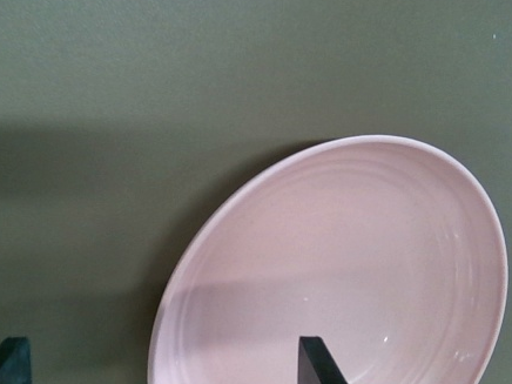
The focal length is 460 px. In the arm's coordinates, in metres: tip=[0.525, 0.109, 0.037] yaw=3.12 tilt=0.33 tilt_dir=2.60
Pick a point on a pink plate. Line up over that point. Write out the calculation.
Pink plate: pixel (363, 243)
Where the gripper would land: (153, 316)
Error right in the image ≈ 0.117 m
Error up in the image ≈ 0.006 m
Image right, in the arm's axes = (cos(yaw), sin(yaw)) = (cos(3.12), sin(3.12)) = (-1.000, 0.022)
Image up, in the arm's axes = (-sin(yaw), cos(yaw)) = (-0.022, -1.000)
Move = error right · image right + error up · image up = 0.117 · (-1.000, 0.022) + 0.006 · (-0.022, -1.000) = (-0.117, -0.003) m
New position = tip + move = (0.525, 0.109) + (-0.117, -0.003) = (0.408, 0.106) m
Distance to move = √((-0.117)² + (-0.003)²) = 0.117 m
Lined up before moving (within 0.02 m)? 0.117 ≥ 0.02, so no
